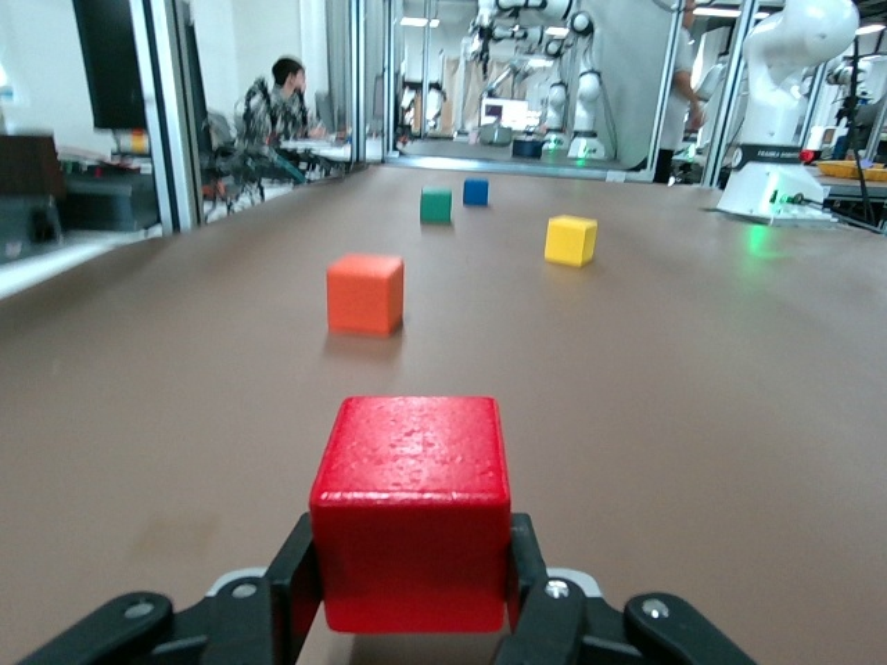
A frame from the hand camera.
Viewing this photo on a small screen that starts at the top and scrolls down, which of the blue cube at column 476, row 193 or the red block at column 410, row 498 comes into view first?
the blue cube
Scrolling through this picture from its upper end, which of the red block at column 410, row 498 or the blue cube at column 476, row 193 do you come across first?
the blue cube
